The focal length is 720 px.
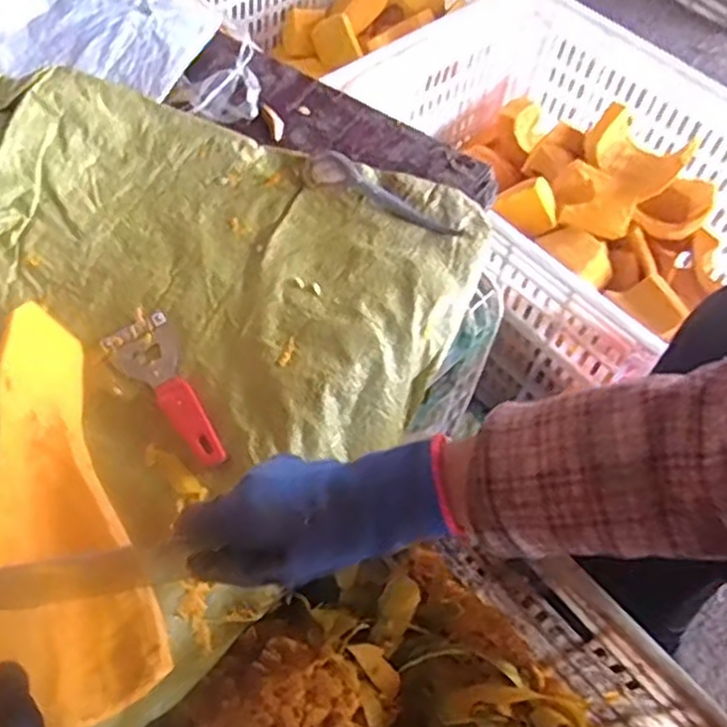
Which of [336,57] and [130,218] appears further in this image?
[336,57]

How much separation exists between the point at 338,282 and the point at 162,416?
20.3 centimetres

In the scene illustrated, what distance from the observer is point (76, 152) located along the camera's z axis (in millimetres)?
688

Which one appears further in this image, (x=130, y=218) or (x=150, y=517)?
(x=130, y=218)

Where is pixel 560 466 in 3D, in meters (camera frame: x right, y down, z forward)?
(0.102, 0.056, 0.395)

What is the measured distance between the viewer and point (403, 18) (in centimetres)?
131.1

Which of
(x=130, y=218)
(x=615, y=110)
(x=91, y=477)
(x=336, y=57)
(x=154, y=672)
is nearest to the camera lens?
(x=154, y=672)

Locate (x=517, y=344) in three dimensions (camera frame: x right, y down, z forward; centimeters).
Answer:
(18.3, -2.0, 91.5)

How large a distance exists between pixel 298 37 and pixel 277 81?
55.3cm

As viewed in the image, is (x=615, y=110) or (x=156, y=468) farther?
(x=615, y=110)

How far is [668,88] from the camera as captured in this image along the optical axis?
1.002 metres

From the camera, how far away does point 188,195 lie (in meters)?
0.693

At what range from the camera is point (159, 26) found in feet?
2.598

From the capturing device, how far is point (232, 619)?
1.751 feet

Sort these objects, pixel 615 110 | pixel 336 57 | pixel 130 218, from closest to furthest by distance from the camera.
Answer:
pixel 130 218 → pixel 615 110 → pixel 336 57

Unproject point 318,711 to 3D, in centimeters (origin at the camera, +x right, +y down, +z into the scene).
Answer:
(-4.3, 32.6, 64.5)

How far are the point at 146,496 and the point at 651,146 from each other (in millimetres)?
871

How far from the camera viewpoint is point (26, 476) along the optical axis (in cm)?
47.3

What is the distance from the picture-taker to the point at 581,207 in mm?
987

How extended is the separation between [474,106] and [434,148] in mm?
460

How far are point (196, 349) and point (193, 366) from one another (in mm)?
20

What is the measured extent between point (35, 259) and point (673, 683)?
636 millimetres

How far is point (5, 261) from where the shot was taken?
2.024ft
